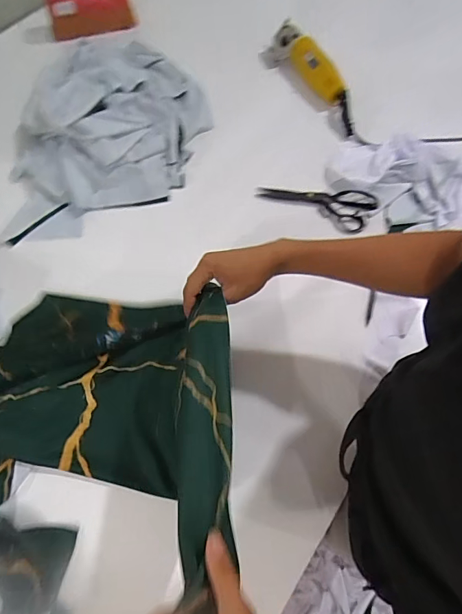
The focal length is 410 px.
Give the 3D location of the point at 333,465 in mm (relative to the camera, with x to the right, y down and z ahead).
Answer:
(140, 215, 551)

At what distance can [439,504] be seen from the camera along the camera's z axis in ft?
1.188

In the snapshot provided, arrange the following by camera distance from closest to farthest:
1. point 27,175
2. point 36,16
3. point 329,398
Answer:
1. point 329,398
2. point 27,175
3. point 36,16

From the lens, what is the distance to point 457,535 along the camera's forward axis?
1.117ft

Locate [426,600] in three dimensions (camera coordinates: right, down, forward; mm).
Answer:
(167, 250, 340)

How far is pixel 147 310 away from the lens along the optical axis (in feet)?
2.212

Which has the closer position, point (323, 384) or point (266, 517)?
point (266, 517)

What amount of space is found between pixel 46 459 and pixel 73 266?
0.320 meters

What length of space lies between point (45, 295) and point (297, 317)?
424mm

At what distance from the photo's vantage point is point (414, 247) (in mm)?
479

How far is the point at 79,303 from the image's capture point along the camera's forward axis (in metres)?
0.699

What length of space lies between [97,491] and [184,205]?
513 millimetres

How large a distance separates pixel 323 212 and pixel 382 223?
0.358 feet

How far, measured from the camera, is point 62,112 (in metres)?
0.800

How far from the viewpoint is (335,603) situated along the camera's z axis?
1155mm

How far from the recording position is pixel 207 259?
522mm

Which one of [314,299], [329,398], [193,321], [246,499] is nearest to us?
[193,321]

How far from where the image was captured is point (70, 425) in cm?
60.8

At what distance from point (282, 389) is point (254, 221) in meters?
0.330

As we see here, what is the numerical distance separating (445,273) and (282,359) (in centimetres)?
27.0

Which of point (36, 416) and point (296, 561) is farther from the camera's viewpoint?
point (36, 416)

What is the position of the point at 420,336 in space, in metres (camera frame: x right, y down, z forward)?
(0.301, 0.047, 0.637)
